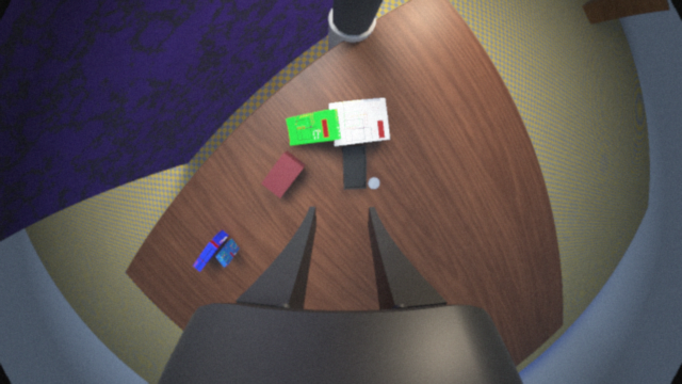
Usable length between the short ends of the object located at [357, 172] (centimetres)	7.8
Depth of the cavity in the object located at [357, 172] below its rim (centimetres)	0.8
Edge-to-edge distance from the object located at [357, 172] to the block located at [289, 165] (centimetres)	7.2
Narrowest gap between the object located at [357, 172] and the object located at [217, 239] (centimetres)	27.7
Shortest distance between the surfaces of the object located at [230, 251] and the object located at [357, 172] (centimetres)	27.1
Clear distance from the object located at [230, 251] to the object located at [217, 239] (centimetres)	0.8
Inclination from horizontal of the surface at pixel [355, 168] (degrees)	0
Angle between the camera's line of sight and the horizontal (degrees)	75
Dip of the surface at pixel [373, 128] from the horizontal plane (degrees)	0
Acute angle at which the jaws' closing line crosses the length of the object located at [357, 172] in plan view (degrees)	88
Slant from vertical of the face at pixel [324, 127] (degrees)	59
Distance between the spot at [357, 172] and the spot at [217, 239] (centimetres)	32.1
